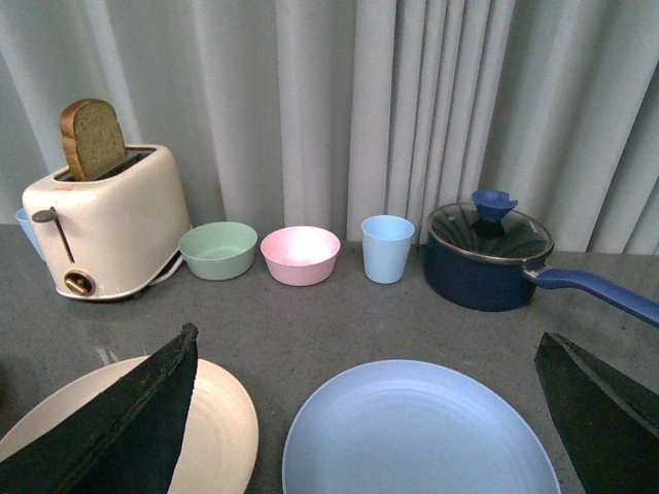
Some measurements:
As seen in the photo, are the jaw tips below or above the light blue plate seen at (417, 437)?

Above.

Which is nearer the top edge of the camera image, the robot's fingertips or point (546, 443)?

The robot's fingertips.

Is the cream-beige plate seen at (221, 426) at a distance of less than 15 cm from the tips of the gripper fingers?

Nope.

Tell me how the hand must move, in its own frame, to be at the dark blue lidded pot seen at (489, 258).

Right 18.9 cm; down 19.2 cm; forward 36.0 cm.

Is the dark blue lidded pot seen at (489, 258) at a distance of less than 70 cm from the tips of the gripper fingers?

Yep.

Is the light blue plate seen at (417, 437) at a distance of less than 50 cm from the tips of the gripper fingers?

Yep.

